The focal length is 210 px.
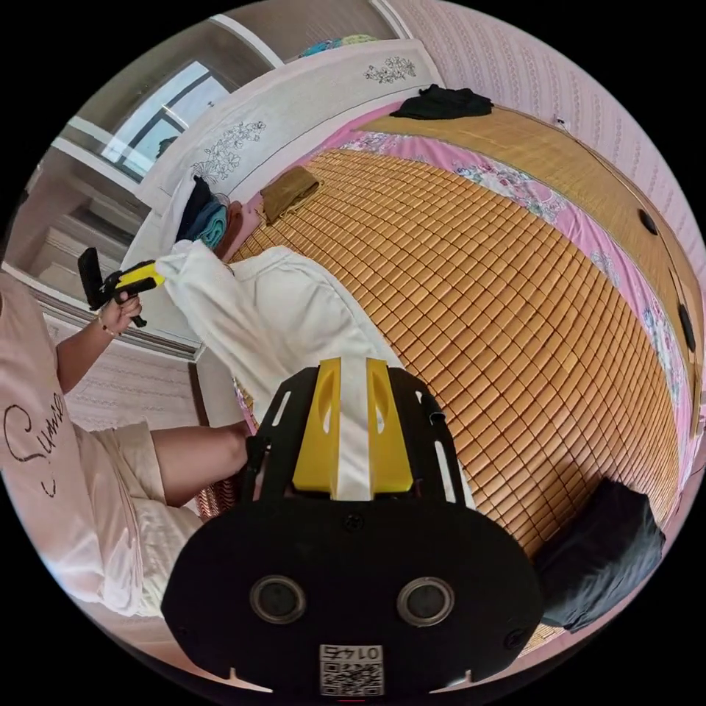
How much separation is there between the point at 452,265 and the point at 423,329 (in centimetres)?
15.0

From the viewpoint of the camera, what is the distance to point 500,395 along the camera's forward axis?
28.5cm

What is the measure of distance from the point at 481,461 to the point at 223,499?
59.6 cm

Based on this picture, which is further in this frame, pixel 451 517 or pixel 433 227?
pixel 433 227

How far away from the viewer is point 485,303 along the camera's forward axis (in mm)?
321

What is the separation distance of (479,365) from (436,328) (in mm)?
99

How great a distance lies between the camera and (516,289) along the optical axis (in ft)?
0.98

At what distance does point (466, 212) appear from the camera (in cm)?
36.2

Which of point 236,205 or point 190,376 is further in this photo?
point 190,376

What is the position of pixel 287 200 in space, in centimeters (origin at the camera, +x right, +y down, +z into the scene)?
(-23.7, -55.8, 56.3)

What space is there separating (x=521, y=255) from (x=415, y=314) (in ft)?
0.88

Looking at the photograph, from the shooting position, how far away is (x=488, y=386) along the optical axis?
29.5 centimetres

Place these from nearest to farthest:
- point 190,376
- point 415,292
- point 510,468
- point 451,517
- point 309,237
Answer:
point 451,517, point 510,468, point 415,292, point 309,237, point 190,376

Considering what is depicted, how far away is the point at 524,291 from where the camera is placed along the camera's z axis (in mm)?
293

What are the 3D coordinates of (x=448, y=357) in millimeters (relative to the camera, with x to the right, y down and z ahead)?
(158, -7, 329)

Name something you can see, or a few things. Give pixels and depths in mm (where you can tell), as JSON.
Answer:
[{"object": "bed", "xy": [514, 309], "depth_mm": 297}, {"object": "white long pants", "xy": [294, 323]}]

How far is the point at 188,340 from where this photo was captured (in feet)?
4.59

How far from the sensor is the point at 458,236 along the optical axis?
14.27 inches
